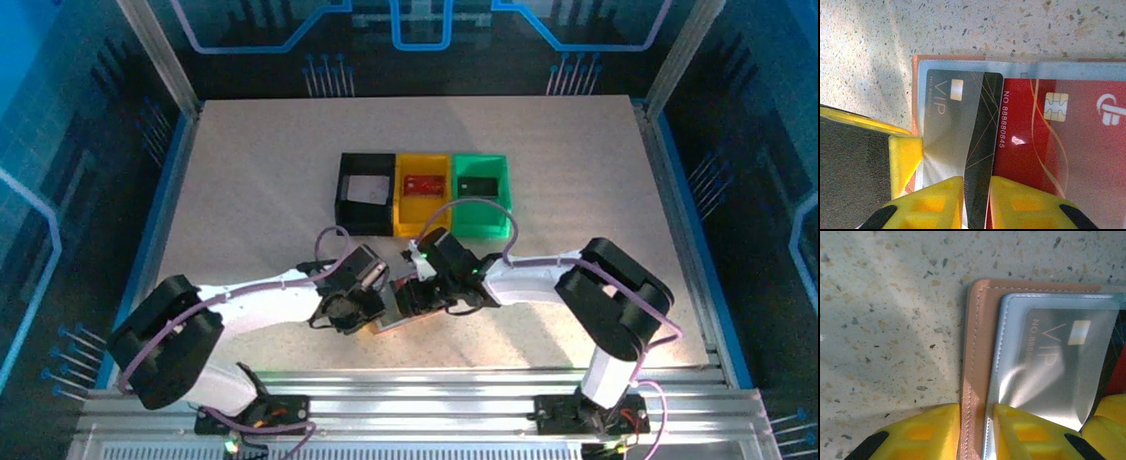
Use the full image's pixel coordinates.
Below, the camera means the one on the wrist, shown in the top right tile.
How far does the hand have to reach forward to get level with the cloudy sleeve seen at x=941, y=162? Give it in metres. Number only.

0.020

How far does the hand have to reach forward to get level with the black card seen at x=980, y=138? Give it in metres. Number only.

0.011

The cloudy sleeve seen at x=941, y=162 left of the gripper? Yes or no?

Yes.

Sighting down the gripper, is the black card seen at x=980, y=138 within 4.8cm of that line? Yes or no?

Yes.

